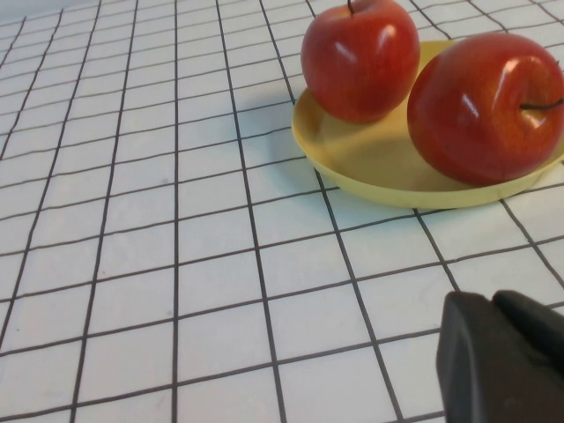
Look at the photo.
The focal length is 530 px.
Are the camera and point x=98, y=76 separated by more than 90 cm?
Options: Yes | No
No
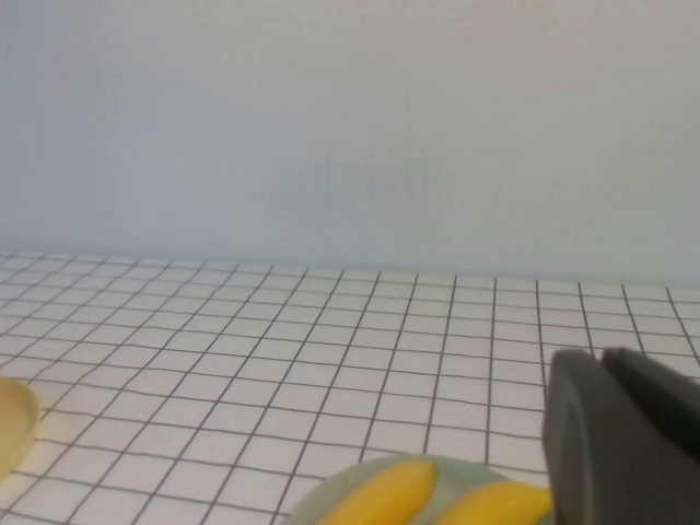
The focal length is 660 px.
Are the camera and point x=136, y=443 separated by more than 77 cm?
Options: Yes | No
No
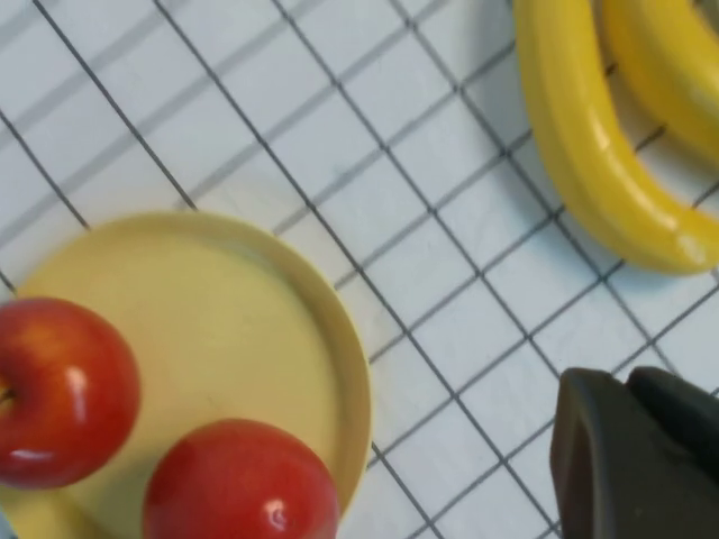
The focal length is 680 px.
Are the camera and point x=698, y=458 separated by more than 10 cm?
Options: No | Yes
No
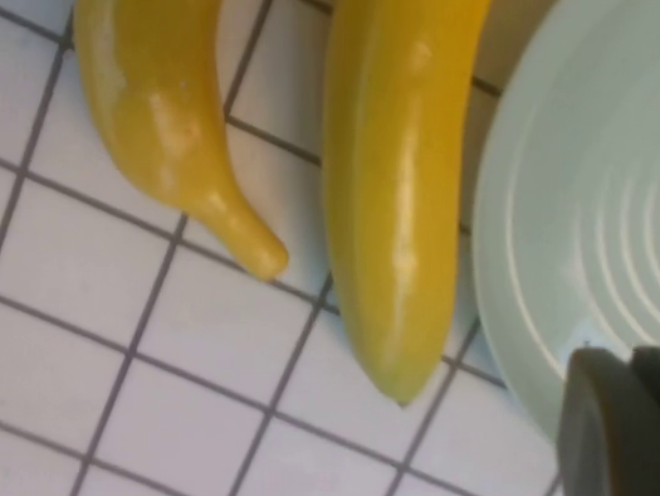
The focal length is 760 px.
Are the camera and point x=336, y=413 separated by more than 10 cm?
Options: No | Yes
Yes
